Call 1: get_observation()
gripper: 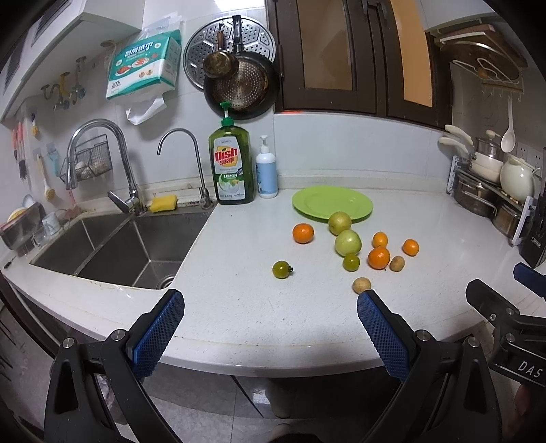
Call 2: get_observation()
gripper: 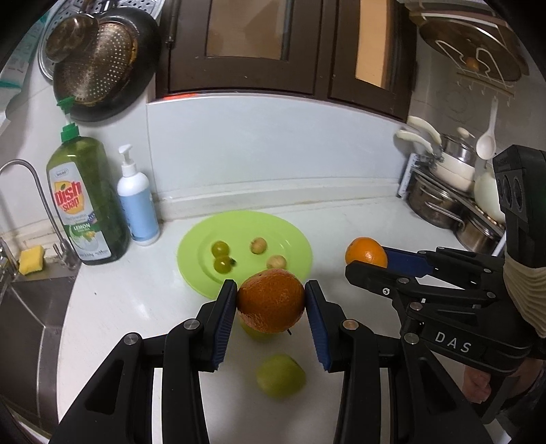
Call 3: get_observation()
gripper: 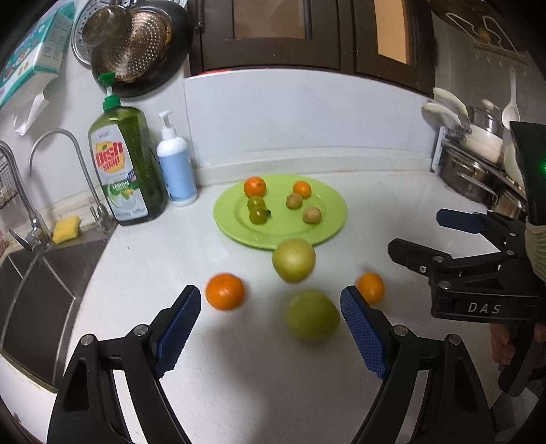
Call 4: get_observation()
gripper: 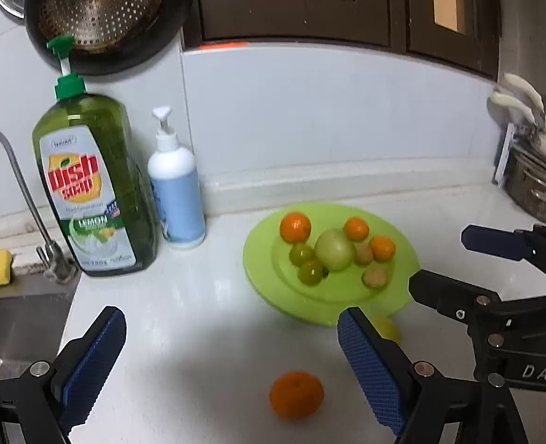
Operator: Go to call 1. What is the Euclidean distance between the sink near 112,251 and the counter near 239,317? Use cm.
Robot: That's roughly 52.8 cm.
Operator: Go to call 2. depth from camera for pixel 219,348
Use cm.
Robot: Approximately 7.2 cm.
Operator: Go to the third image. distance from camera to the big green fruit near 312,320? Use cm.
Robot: About 16.2 cm from the camera.
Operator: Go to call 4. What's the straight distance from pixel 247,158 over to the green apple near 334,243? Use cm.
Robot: It's about 19.4 cm.
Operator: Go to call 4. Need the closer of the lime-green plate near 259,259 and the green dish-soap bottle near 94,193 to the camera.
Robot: the green dish-soap bottle
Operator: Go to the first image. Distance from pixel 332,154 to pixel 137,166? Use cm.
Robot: Looks like 71.6 cm.
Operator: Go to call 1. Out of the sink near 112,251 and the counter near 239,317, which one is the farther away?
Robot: It would be the sink.
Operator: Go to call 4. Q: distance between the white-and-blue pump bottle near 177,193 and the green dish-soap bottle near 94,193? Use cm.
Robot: Somewhere around 9.8 cm.
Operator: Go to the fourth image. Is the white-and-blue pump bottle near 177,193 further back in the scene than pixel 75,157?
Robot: Yes.
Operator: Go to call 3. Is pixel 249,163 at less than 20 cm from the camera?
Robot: No.
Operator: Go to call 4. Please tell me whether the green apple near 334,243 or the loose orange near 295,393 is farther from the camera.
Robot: The green apple is the more distant one.
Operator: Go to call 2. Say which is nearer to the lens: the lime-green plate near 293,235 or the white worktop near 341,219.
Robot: The lime-green plate, by the look of it.
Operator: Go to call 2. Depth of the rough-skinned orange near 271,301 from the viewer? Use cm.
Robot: The camera is 10.2 cm from the rough-skinned orange near 271,301.
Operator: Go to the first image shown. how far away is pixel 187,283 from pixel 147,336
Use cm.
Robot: They're about 28.8 cm apart.
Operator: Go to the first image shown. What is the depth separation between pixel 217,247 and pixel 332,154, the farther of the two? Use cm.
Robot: Roughly 21.2 cm farther from the camera.
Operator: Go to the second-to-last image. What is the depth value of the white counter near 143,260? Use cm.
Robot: 27.8 cm.
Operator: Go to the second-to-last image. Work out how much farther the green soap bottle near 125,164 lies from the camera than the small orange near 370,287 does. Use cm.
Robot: by 7.7 cm
